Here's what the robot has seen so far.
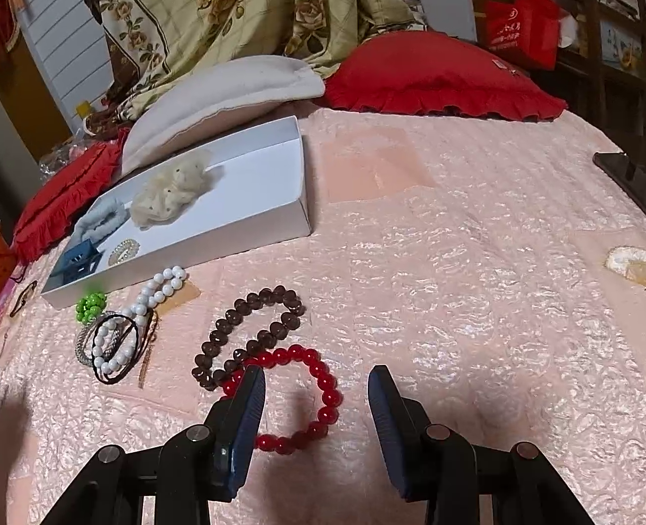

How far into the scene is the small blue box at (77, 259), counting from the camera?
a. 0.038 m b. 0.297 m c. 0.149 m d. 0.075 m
b.
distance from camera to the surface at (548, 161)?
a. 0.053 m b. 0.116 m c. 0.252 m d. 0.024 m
c.
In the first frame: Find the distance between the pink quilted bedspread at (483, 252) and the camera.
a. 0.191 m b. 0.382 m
a.
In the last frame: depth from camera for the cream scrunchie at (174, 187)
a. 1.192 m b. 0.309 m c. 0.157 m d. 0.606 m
b.
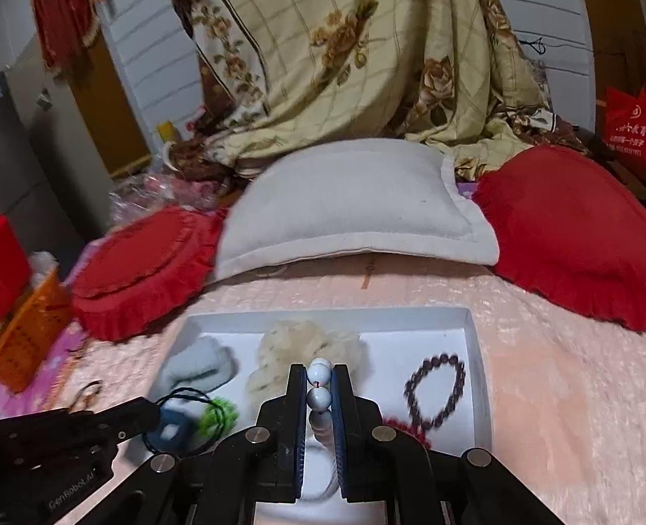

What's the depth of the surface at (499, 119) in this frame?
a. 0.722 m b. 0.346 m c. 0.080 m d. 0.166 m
a.
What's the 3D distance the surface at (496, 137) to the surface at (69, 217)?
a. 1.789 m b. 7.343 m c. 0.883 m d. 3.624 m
a.
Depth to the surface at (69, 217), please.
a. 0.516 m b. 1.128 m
b.
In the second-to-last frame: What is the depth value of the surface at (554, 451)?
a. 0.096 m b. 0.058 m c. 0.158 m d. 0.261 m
a.
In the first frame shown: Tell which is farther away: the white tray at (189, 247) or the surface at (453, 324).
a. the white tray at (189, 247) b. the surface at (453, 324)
a.
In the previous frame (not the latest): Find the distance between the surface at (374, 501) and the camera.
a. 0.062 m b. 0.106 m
b.
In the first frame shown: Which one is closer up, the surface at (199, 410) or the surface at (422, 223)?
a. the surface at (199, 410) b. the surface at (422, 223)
a.
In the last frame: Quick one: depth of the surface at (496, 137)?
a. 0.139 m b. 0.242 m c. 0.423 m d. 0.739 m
d.
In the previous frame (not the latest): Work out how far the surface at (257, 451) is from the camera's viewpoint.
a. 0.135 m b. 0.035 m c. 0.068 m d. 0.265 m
a.
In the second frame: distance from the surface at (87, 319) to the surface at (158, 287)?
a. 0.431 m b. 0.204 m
b.
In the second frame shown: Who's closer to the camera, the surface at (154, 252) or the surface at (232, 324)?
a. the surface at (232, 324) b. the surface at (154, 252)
a.
